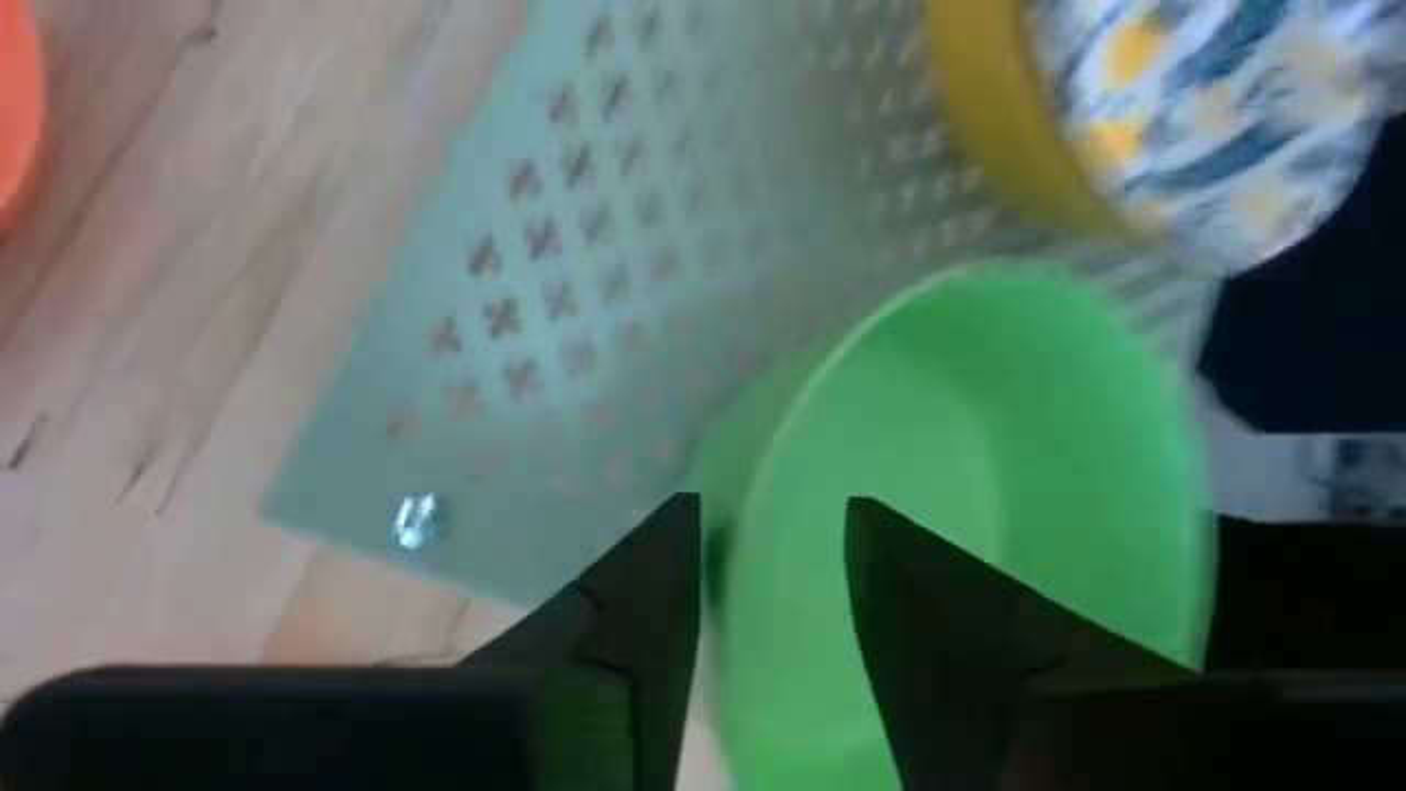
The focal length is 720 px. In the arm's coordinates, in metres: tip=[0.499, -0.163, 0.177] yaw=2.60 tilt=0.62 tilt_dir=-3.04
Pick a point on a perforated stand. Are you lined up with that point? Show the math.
Perforated stand: at (660, 286)
Where the gripper would land if lowered vertically: (672, 493)
Gap right in the image ~ -0.004 m
Gap up in the image ~ 0.041 m
Image right, in the arm's axes = (cos(yaw), sin(yaw)) = (cos(2.60), sin(2.60)) = (-0.857, 0.516)
Image up, in the arm's axes = (-sin(yaw), cos(yaw)) = (-0.516, -0.857)
Move = gap right * image right + gap up * image up = -0.004 * (-0.857, 0.516) + 0.041 * (-0.516, -0.857) = (-0.018, -0.037) m
Goal = tip + move = (0.499, -0.163) + (-0.018, -0.037) = (0.481, -0.200) m
Length of the move = sqrt((-0.018)**2 + (-0.037)**2) = 0.041 m
Lined up (within 0.02 m)? 0.041 >= 0.02, so no
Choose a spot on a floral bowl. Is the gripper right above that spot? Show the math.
Floral bowl: at (1198, 110)
Where the gripper would land if lowered vertically: (672, 493)
Gap right in the image ~ 0.082 m
Gap up in the image ~ 0.075 m
Image right, in the arm's axes = (cos(yaw), sin(yaw)) = (cos(2.60), sin(2.60)) = (-0.857, 0.516)
Image up, in the arm's axes = (-sin(yaw), cos(yaw)) = (-0.516, -0.857)
Move = gap right * image right + gap up * image up = 0.082 * (-0.857, 0.516) + 0.075 * (-0.516, -0.857) = (-0.109, -0.022) m
Goal = tip + move = (0.499, -0.163) + (-0.109, -0.022) = (0.390, -0.185) m
Length of the move = sqrt((-0.109)**2 + (-0.022)**2) = 0.111 m
Lined up (within 0.02 m)? 0.111 >= 0.02, so no
